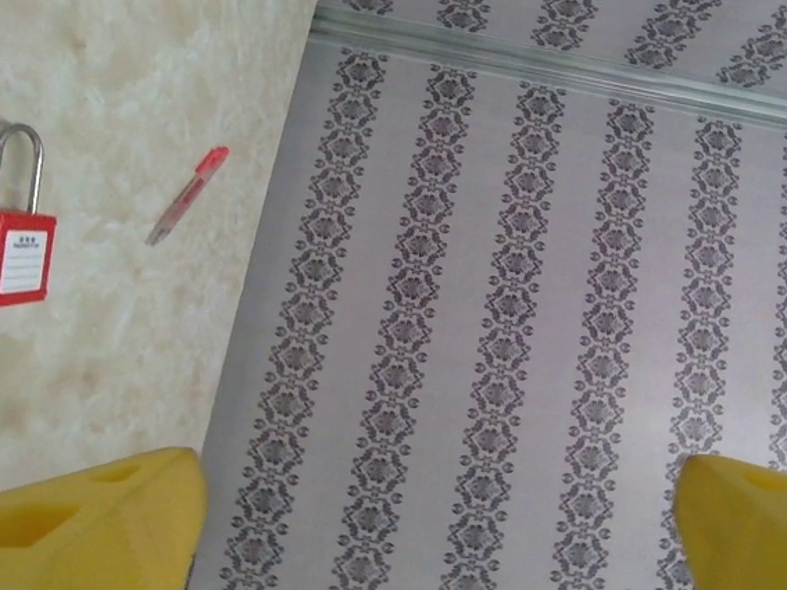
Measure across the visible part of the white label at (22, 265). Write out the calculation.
Physical span ≈ 3.0 cm
Endpoints: (19, 291), (27, 230)
Span in pixels = sqrt((27 - 19)^2 + (291 - 230)^2) = 62 px
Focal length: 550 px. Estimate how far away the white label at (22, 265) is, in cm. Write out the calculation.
Depth = focal length * physical span / span in pixels = 550 * 3.0 / 62 = 26.6 cm
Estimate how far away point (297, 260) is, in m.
0.735
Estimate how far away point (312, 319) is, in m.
0.721
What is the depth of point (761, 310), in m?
0.756
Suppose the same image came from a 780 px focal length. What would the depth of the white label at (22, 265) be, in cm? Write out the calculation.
Depth = focal length * physical span / span in pixels = 780 * 3.0 / 62 = 37.7 cm
